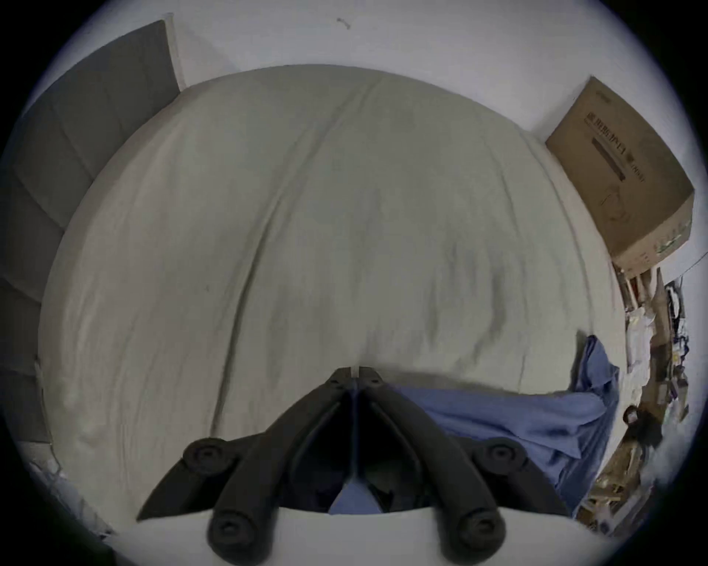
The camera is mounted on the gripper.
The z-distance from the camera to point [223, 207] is 6.6 in.
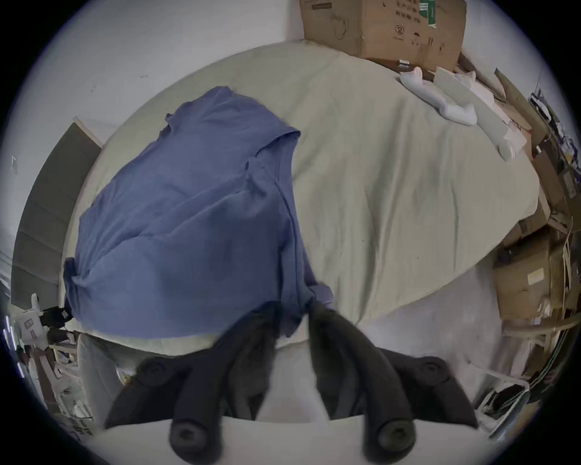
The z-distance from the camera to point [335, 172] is 6.6 in.
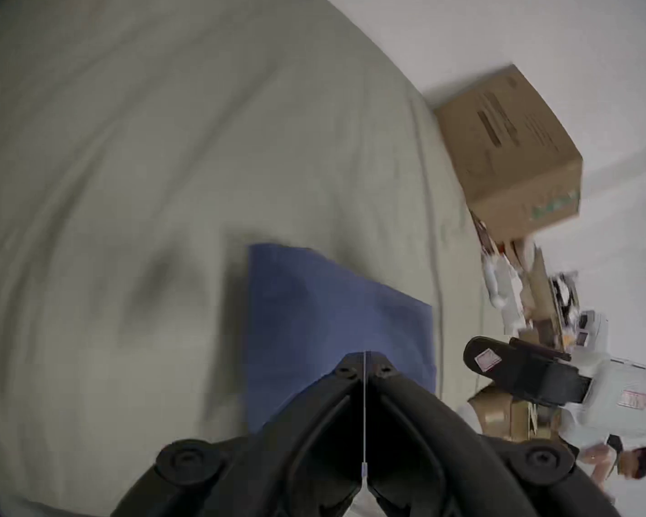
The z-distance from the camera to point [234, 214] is 7.8 in.
